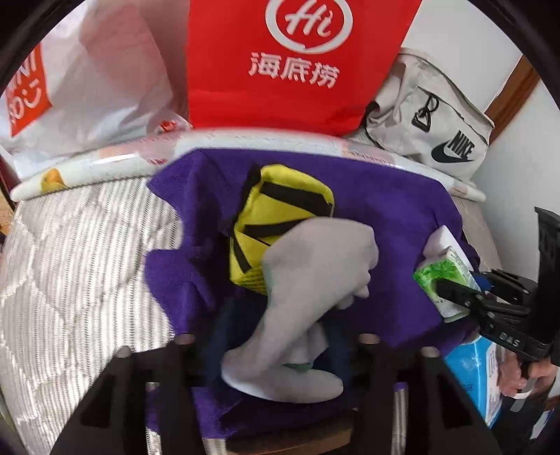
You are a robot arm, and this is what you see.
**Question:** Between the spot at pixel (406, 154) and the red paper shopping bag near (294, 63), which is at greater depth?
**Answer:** The farther one is the spot at pixel (406, 154).

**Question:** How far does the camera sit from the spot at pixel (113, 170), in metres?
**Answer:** Roughly 0.153 metres from the viewpoint.

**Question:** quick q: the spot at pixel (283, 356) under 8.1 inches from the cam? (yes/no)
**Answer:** Yes

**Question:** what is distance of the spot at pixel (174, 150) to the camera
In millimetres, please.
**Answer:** The camera is 161 millimetres from the spot at pixel (174, 150).

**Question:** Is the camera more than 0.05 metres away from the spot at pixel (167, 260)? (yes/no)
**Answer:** Yes

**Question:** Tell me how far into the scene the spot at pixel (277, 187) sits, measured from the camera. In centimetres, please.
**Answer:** About 17.2 centimetres from the camera.

